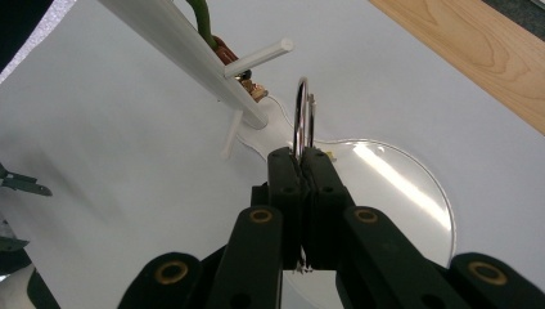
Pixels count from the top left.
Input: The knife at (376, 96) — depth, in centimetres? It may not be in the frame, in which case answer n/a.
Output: n/a
Input: I'm wondering how far the spot at (160, 252) is from the spot at (342, 104). (Unit: centimetres)
Output: 25.9
Input: Locate a free peg and estimate the distance from the camera (centimetres). It may not be in the frame, in which case answer n/a.
Output: (257, 59), 14.9 cm
